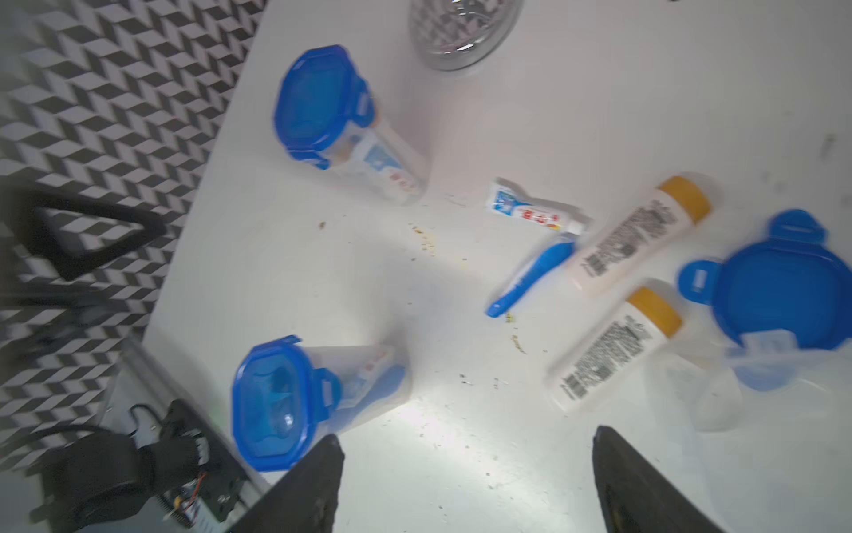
> Can you tell me the distance from the gripper's fingers to the yellow cap at pixel (646, 300)?
0.224 m
> What's the approach-axis offset to the bottle at pixel (676, 206) from the fingertips?
0.183 m
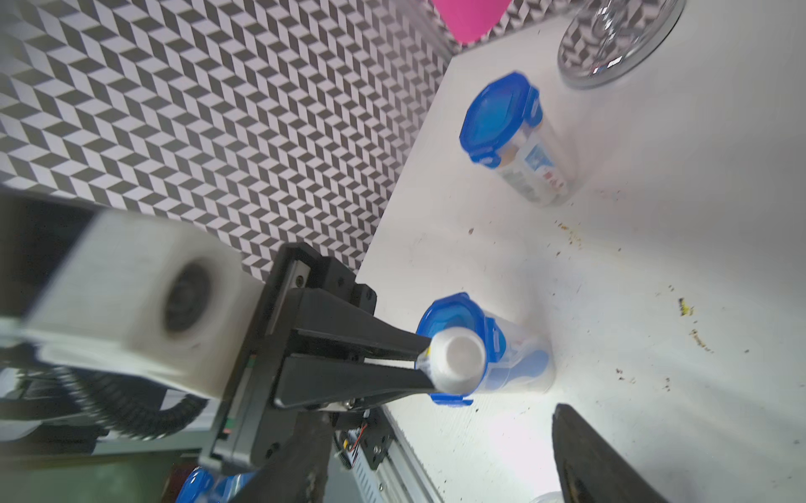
> Can you tell me the distance from the gripper's fingers to the lid at pixel (505, 105)?
0.285 m
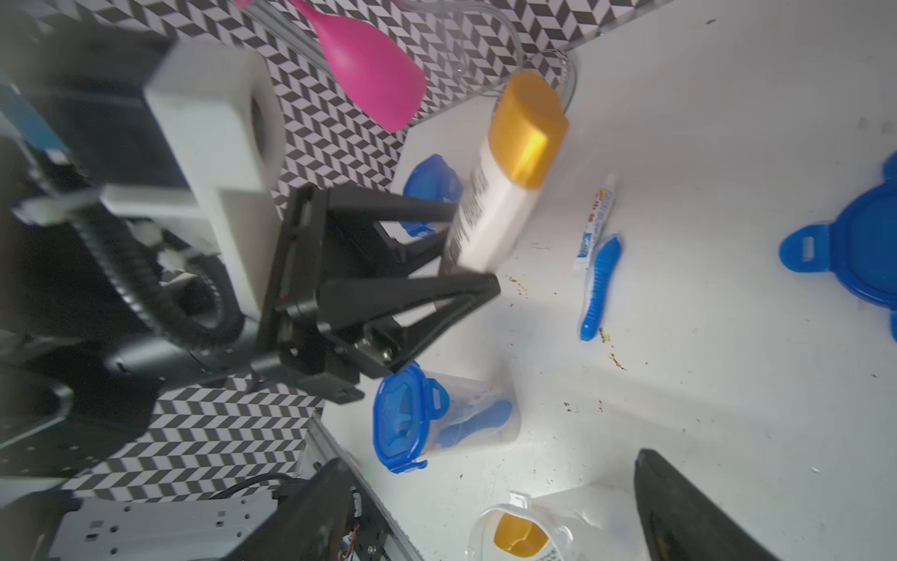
> Can you tell me the distance from the gripper's fingers to the yellow cap at pixel (528, 129)?
0.101 m
